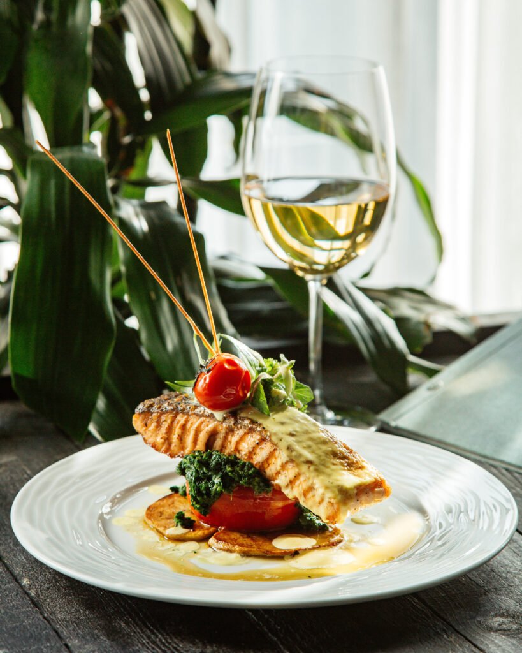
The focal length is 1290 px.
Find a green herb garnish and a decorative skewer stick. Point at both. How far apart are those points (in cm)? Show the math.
Green herb garnish: pixel (264, 381), depth ≈ 71.2 cm
Decorative skewer stick: pixel (192, 241), depth ≈ 70.1 cm
Gap in the image plane ≈ 8.6 cm
Depth gap = 71.2 − 70.1 = 1.1 cm
Distance = √(gap in the image plane² + depth gap²) = √(8.6² + 1.1²) = 8.7 cm
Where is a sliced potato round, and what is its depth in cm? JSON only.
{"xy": [269, 538], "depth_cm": 69.1}
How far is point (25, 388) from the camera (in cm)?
82.9
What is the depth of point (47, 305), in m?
0.843
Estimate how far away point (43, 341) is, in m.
0.836
